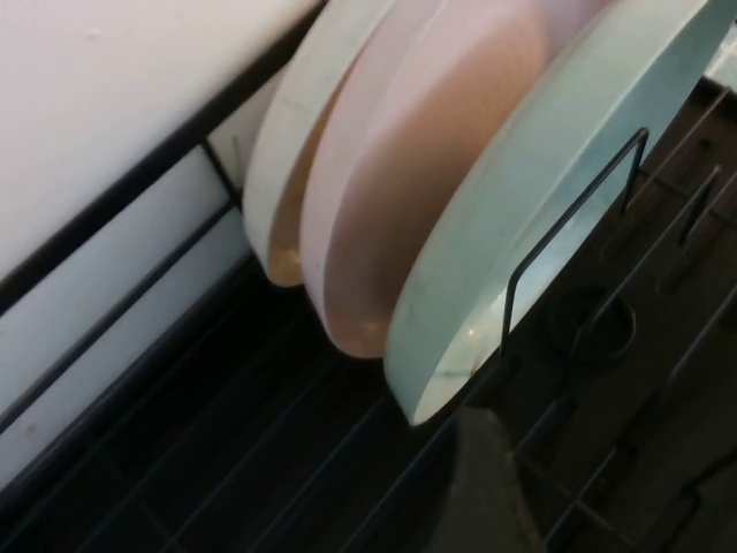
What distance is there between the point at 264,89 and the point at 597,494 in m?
0.23

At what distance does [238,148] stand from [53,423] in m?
0.16

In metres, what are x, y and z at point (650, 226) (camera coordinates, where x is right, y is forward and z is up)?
(0.146, 0.368, 0.030)

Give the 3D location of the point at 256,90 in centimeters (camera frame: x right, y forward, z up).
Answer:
(-4.6, 28.3, 7.8)

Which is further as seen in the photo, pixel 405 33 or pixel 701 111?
pixel 701 111

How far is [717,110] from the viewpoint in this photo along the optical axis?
1.282 ft

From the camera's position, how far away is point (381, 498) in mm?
335

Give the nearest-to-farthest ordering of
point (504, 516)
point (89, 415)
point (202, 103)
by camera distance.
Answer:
point (504, 516) < point (202, 103) < point (89, 415)

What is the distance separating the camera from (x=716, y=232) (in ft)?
1.19

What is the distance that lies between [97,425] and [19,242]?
15.2cm

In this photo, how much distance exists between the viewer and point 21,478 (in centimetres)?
34.3

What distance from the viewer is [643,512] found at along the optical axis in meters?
0.31

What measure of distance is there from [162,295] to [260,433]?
86 millimetres

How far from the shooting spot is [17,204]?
0.754ft

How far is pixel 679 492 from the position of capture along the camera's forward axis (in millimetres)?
309

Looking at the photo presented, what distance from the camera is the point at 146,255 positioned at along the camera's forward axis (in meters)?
0.30

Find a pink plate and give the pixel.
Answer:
(426,161)

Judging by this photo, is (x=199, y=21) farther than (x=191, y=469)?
No
